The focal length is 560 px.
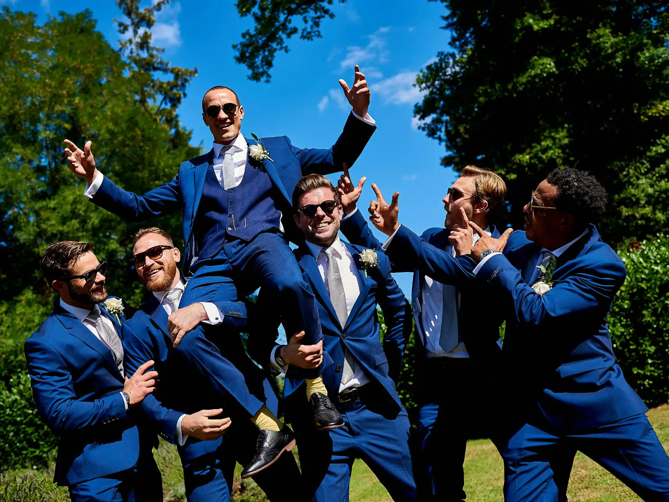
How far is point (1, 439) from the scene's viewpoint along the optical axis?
12.3 metres

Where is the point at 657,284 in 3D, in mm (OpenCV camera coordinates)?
(5909, 619, 10172)

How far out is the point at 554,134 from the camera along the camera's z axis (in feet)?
56.8

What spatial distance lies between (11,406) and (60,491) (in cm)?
611

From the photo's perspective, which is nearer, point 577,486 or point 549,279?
point 549,279

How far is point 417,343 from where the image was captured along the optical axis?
4.45 m

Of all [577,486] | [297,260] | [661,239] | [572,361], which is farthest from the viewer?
[661,239]

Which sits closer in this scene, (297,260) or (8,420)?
(297,260)

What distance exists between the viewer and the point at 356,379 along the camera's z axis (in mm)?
3937

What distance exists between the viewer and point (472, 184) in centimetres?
452

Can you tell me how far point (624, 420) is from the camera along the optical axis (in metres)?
3.38

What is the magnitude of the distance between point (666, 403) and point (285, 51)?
44.0 feet

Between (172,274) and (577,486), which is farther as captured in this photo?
(577,486)

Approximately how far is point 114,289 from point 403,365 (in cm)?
1110

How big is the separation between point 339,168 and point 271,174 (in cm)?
60

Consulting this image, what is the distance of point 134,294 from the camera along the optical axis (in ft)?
62.4

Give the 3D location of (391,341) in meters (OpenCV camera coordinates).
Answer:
(0.45, 0.72, 4.40)

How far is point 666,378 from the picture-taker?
10.4 metres

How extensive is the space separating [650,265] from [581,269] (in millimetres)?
8038

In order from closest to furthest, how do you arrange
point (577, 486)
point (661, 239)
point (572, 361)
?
point (572, 361), point (577, 486), point (661, 239)

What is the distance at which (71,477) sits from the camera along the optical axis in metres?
3.98

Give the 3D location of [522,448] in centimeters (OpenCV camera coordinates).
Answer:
(119, 125, 351)

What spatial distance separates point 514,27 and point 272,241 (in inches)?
647
